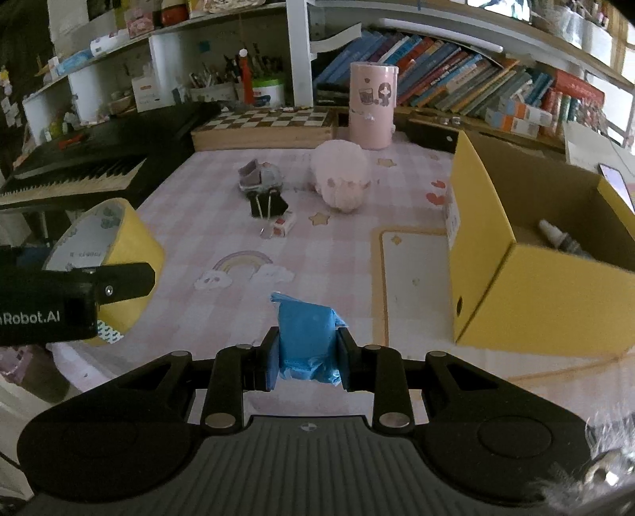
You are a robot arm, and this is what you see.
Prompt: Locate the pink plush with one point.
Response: (x=341, y=178)

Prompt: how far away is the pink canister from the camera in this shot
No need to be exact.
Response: Relative to the camera, the pink canister sits at a depth of 452 mm.

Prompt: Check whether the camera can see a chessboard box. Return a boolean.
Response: true

